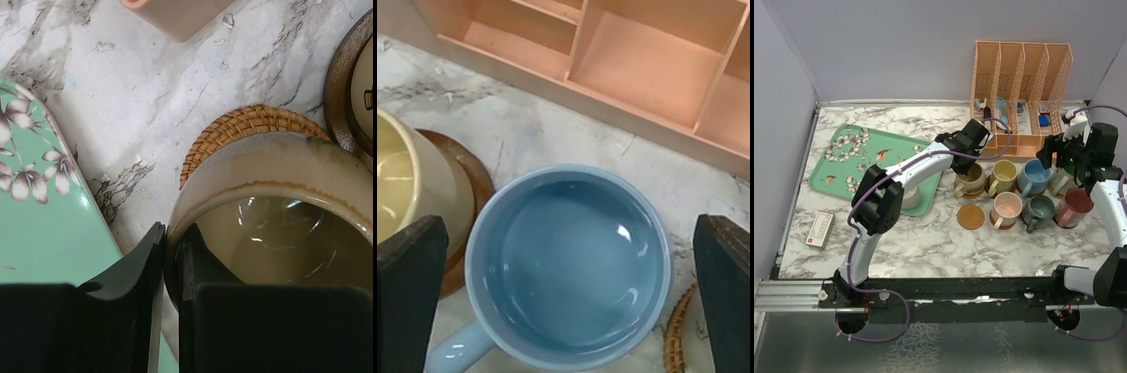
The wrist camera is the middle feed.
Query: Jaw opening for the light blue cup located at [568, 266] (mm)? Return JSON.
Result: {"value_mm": 90}
